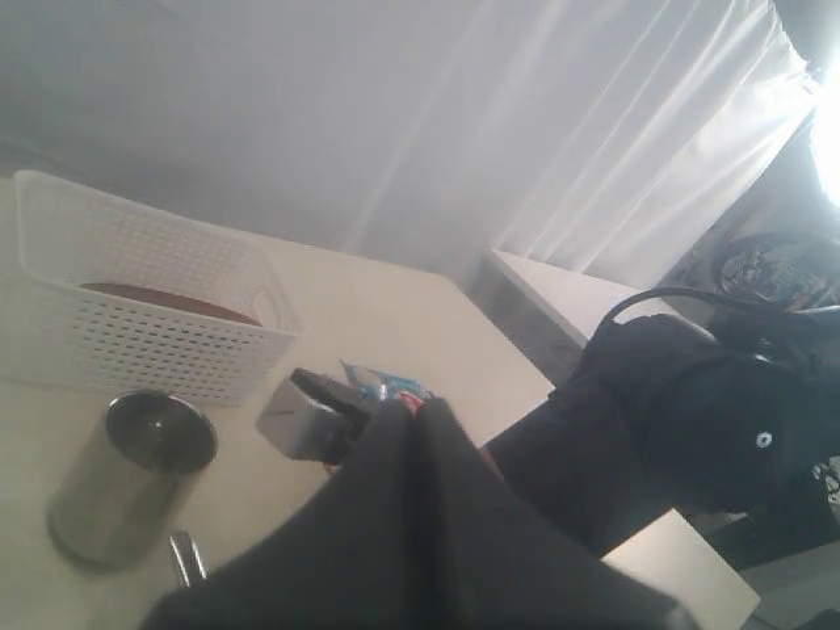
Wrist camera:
Is the cup's width bigger than 2.5 cm?
yep

How far does the cup lie from the point of view of this shot? Use cm.
33.5

